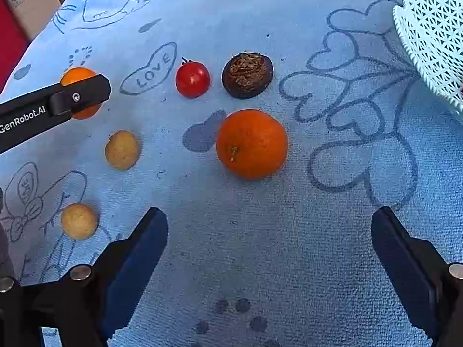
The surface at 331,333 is 0.0 inches above the table.
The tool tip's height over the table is 0.7 inches.
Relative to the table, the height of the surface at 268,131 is 1.0 inches.
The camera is 5.4 inches above the table.
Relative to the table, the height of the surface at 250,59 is 0.7 inches.
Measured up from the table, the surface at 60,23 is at 2.3 inches.
